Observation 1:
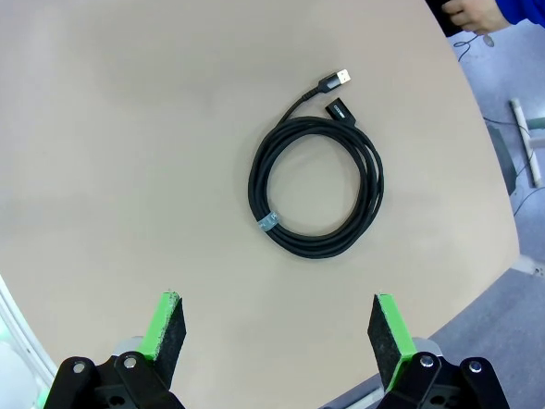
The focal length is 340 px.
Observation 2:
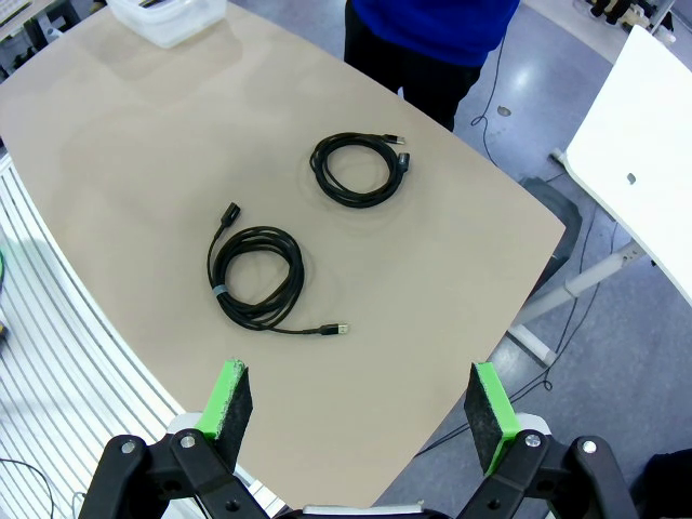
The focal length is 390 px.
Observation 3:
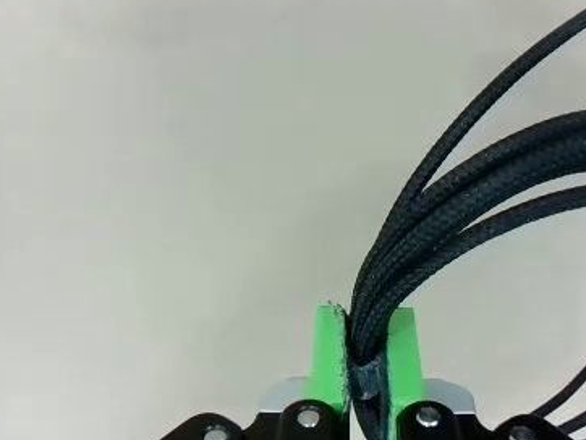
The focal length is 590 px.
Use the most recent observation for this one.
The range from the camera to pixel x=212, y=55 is 11.5 inches.
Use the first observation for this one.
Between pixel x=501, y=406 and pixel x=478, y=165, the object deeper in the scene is pixel x=478, y=165.
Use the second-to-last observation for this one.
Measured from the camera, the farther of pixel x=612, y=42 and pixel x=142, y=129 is pixel x=612, y=42.
